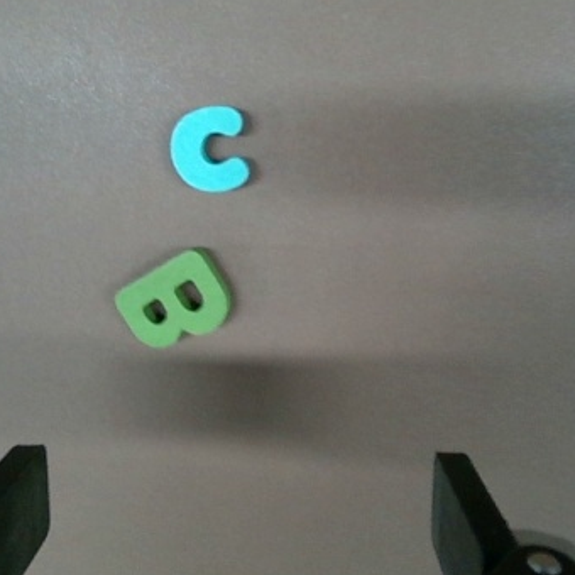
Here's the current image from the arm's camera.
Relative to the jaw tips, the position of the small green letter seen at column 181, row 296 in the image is higher.
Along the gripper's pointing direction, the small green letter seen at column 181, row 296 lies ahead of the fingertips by 4.1 centimetres.
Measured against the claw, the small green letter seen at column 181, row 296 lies left.
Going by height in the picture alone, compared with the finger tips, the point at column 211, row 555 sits lower.
